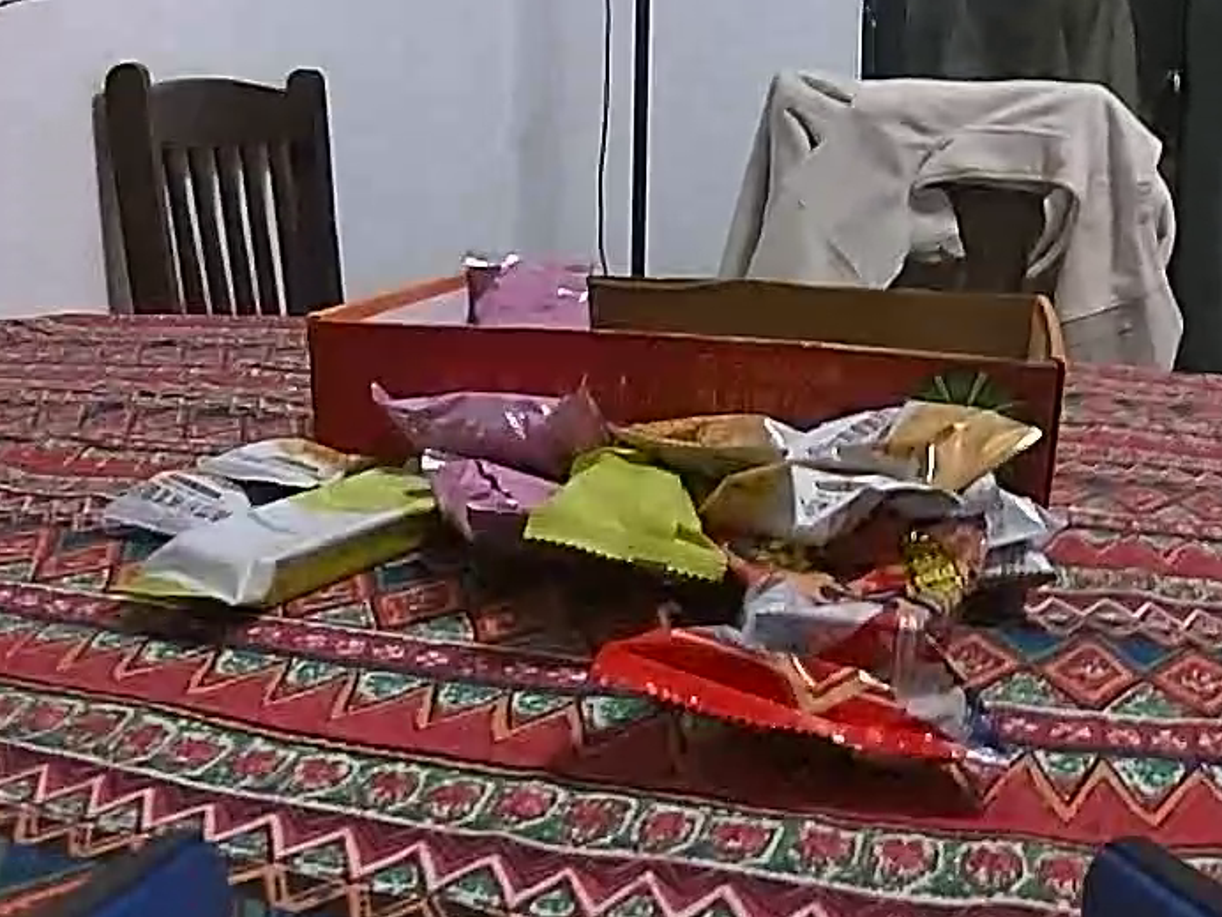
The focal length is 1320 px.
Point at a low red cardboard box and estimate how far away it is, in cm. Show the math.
Position in the image: (671, 348)
Opposite edges: (309, 349), (1062, 398)
Size in pixels = sqrt((1062 - 309)^2 + (398 - 349)^2) = 755 px
Physical size ≈ 32.4 cm
Depth = focal length * physical size / size in pixels = 1320 * 32.4 / 755 = 56.6 cm
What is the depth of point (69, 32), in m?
1.07
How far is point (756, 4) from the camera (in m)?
2.09
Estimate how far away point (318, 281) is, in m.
1.49
